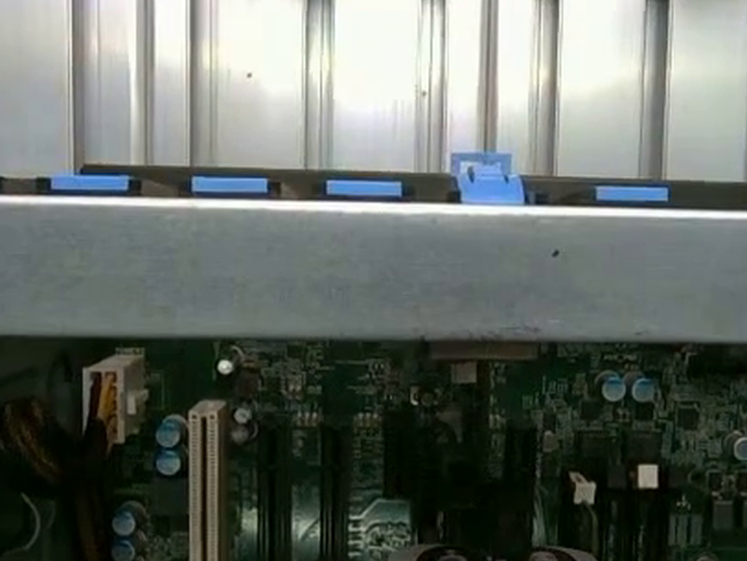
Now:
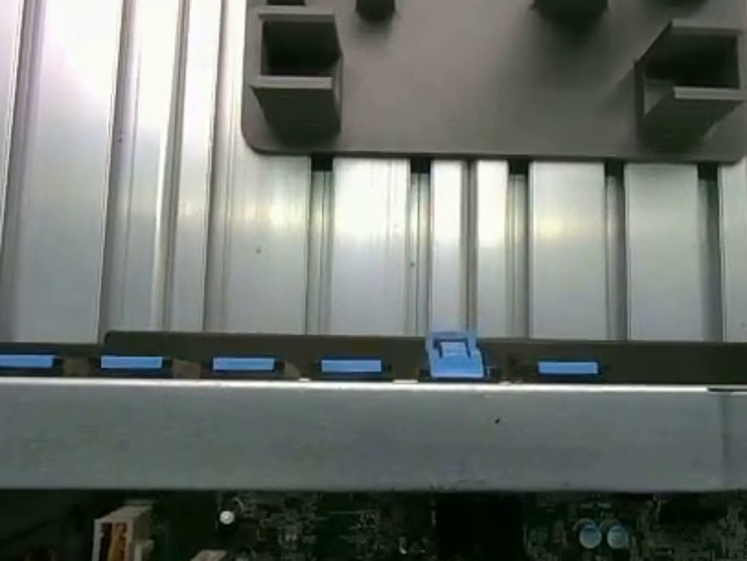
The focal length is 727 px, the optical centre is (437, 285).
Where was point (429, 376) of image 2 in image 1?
[461, 201]
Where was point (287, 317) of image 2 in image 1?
[285, 152]
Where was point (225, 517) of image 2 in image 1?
[223, 367]
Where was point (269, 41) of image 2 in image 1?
out of view
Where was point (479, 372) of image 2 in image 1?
[520, 199]
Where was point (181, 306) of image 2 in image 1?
[164, 139]
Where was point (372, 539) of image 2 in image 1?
[382, 390]
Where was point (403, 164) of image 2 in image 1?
out of view
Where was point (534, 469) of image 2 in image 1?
[599, 315]
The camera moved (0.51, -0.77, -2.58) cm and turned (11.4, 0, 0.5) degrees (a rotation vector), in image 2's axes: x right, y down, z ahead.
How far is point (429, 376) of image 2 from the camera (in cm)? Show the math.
Same point in image 1: (461, 201)
Lens distortion: small
Corrected for the turn = (461, 201) rotated by (-11.4, 0, -0.5) degrees = (461, 346)
Parallax in x = 461 − 429 = 32 px
Pixels from centre = 461 − 437 = 24 px
Depth = (focal length × move right − pixels from centre × move ahead) ÷ parallax = (727 × 0.51 − 24 × (-2.58)) ÷ 32 = (370.77 − (-61.92)) ÷ 32 = 432.69 ÷ 32 = 13.5 cm
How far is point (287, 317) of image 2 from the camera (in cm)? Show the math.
Same point in image 1: (285, 152)
Lens distortion: small
Corrected for the turn = (285, 152) rotated by (-11.4, 0, -0.5) degrees = (287, 299)
Parallax in y = 299 − 317 = -18 px
Pixels from centre = 299 − 285 = 14 px
Depth = (focal length × move down − pixels from centre × move ahead) ÷ parallax = (727 × (-0.77) − 14 × (-2.58)) ÷ (-18) = (-559.79 − (-36.12)) ÷ (-18) = -523.67 ÷ (-18) = 29.1 cm
